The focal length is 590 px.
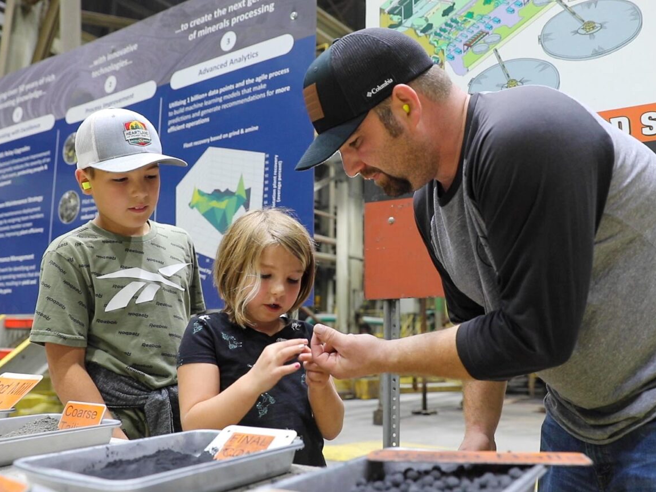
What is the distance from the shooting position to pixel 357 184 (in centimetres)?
1099

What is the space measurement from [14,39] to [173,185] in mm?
3158

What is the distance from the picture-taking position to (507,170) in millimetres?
763

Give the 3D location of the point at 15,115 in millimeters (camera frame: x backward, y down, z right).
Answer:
(-3459, -754, -1800)

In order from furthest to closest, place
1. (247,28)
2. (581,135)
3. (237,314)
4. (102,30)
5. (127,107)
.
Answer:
1. (102,30)
2. (127,107)
3. (247,28)
4. (237,314)
5. (581,135)

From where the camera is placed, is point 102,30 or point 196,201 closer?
point 196,201

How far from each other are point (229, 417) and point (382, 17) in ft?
4.96

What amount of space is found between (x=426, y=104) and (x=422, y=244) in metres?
1.07

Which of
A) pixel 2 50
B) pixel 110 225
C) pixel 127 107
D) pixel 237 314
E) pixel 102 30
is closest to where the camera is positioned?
pixel 237 314

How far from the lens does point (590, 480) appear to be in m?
1.02

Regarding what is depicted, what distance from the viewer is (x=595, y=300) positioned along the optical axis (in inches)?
34.6

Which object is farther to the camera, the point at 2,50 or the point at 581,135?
the point at 2,50

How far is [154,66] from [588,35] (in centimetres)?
193

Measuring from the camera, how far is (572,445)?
105 cm

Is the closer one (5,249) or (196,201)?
(196,201)

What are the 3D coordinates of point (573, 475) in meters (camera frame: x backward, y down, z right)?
(-1.06, 0.42, 0.44)

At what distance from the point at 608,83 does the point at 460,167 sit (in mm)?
995

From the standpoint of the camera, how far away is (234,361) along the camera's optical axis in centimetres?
124

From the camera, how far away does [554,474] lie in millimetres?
1109

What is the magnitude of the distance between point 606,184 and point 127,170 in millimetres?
992

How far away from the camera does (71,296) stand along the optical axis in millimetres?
1357

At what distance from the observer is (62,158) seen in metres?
3.15

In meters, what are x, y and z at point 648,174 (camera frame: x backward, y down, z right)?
(-0.87, -0.11, 0.48)
